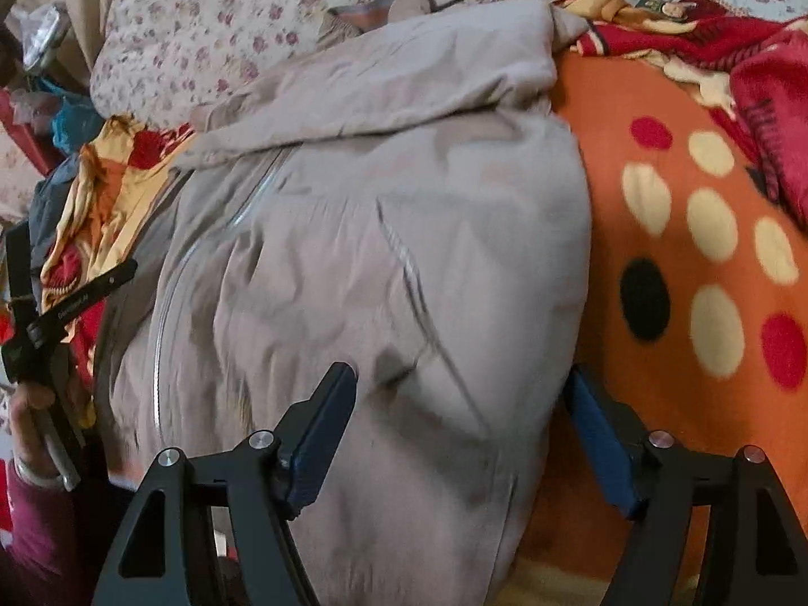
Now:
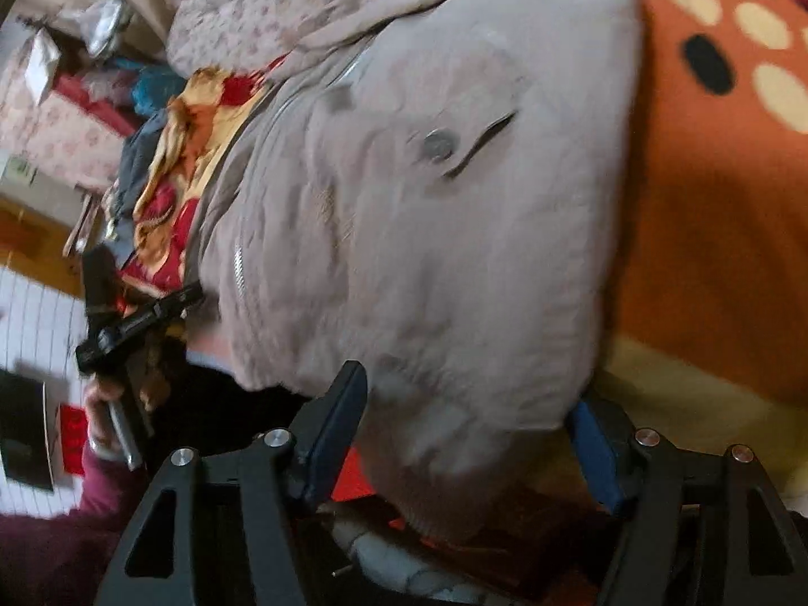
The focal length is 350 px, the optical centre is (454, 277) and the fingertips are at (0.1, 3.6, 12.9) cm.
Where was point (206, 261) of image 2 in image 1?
[117, 393]
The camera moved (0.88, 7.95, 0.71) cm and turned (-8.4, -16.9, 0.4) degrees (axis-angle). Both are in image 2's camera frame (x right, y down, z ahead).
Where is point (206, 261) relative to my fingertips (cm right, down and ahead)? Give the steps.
In image 1: (117, 393)
Lens distortion: too large to triangulate
Estimated depth ≈ 25.5 cm
Right of the camera ≈ -22.2 cm
Down from the camera ≈ -1.5 cm
From the fingertips = (right, down, depth) - fingertips = (-22.2, -1.5, 25.5) - (0.1, 3.6, 12.9) = (-22.3, -5.1, 12.6) cm
Is that point where the fingertips would close? no
